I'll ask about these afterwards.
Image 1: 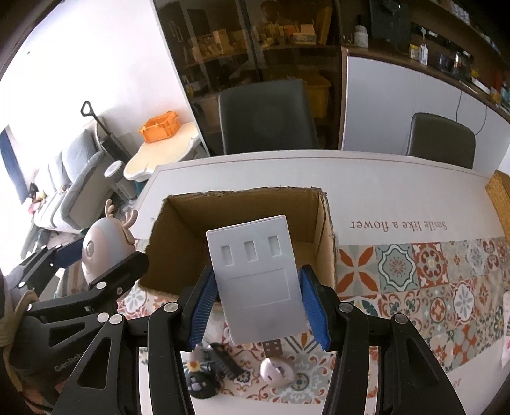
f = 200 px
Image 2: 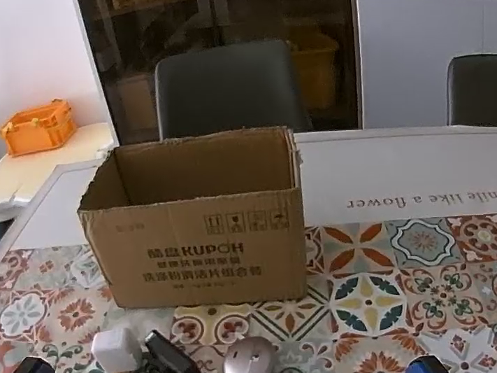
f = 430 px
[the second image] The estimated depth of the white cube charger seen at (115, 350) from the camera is 0.423 m.
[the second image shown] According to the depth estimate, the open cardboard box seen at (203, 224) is 0.425 m from the camera.
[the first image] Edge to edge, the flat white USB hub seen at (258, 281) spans 0.047 m.
